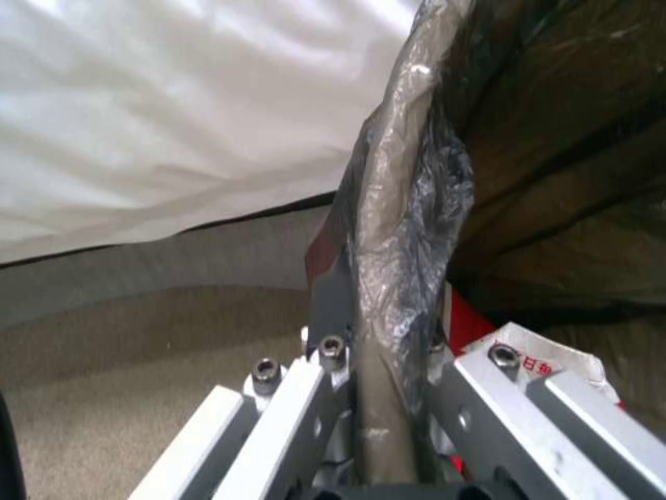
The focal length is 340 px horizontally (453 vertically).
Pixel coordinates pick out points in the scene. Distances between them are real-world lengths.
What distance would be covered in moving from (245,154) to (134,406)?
1.328 feet

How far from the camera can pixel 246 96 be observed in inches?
10.68

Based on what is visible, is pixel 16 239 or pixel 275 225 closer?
pixel 16 239

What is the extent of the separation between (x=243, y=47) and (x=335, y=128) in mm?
92

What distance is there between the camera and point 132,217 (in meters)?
0.344

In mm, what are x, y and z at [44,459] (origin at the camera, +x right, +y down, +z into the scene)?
(-424, 224, 493)

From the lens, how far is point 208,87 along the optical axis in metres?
0.263

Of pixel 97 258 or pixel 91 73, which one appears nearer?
pixel 91 73

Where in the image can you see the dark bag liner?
(408, 208)

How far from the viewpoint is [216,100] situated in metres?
0.271

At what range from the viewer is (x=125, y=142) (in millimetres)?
282

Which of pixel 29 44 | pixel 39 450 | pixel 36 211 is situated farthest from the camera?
pixel 39 450

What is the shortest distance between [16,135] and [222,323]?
0.372 metres

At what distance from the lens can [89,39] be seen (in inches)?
9.26

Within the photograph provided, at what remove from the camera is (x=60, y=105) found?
0.258m

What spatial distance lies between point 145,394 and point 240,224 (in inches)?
10.21

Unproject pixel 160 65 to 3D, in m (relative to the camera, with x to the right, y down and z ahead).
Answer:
(-0.128, -0.106, 0.249)

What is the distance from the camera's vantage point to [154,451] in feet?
1.642
